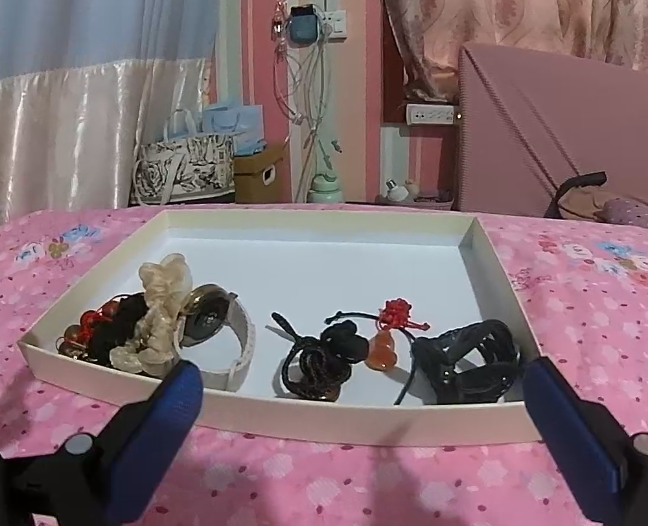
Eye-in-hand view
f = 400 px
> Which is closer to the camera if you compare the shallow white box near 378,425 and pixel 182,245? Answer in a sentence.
From the camera's viewpoint, the closer of the shallow white box near 378,425 and pixel 182,245 is the shallow white box near 378,425.
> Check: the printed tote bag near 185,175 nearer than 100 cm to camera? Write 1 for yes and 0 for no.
1
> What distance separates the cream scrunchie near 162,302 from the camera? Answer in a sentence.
The camera sees the cream scrunchie near 162,302 at a depth of 20.8 cm.
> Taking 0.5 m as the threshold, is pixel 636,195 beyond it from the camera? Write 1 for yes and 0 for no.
1
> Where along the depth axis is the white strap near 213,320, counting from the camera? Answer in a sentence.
Looking through the camera, the white strap near 213,320 is about 26.2 cm away.
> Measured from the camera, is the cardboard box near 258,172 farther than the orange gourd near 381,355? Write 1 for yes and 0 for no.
1
